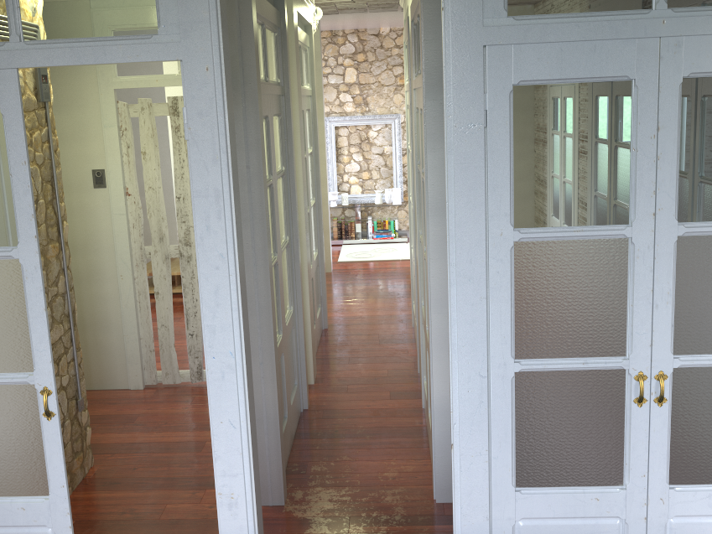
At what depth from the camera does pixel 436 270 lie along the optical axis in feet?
11.7

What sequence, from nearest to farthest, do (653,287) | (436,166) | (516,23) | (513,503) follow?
(516,23), (653,287), (513,503), (436,166)

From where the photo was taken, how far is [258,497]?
2.64m

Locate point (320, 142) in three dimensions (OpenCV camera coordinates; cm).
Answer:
(-41, -145, 860)

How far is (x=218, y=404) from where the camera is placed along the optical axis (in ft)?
8.12

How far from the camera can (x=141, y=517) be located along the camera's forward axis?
12.5 ft

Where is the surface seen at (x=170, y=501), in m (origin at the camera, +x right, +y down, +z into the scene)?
(-0.97, 1.23, 3.96)

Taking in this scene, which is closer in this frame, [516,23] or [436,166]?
[516,23]

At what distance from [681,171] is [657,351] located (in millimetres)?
575

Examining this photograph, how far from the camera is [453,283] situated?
2.37m

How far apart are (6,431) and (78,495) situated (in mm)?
1675

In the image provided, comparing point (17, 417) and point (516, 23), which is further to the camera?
point (17, 417)

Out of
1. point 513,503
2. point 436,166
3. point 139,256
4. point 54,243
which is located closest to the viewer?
point 513,503

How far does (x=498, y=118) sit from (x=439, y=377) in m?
1.76

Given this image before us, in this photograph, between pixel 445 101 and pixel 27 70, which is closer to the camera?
pixel 445 101

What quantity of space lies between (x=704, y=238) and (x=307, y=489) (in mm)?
2522

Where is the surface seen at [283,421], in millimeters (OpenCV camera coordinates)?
(-419, 883, 4305)

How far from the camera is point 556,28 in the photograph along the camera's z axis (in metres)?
2.17

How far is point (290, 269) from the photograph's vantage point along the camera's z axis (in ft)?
15.4

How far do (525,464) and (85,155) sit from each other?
3.89 meters

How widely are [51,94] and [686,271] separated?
3.23m

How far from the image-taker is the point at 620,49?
7.17ft

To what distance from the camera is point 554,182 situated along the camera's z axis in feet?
7.53
